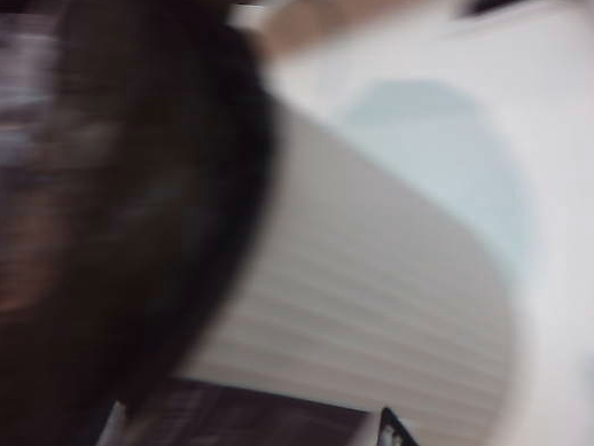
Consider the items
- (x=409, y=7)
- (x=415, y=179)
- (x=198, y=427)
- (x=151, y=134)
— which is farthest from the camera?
(x=409, y=7)

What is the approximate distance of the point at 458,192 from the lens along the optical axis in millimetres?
373

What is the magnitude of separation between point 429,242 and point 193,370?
0.135 m

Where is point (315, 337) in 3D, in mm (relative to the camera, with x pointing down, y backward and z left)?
(44, -201, -7)

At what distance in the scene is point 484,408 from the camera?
0.885 feet

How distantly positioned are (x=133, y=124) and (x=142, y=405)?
0.085 meters

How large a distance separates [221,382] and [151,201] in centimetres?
7.0

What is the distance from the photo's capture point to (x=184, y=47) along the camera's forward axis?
6.51 inches

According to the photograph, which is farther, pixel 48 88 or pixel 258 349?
pixel 258 349

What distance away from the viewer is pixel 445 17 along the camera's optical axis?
454 mm

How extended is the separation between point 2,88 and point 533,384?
0.912 ft

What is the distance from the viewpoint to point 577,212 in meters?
0.294

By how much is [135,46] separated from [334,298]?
4.53 inches

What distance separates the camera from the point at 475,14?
0.423m

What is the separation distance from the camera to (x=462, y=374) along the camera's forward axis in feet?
0.848

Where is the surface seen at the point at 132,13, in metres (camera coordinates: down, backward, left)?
(-0.065, -0.160, 0.051)

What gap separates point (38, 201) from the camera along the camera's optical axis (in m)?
0.138

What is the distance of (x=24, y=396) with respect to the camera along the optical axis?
141 millimetres

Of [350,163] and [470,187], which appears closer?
[350,163]

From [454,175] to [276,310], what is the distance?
238 mm

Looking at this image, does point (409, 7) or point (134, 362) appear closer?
point (134, 362)

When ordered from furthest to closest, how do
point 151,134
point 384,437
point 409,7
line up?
point 409,7 > point 151,134 > point 384,437

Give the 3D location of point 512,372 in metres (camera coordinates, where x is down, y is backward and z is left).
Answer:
(0.079, -0.280, -0.114)
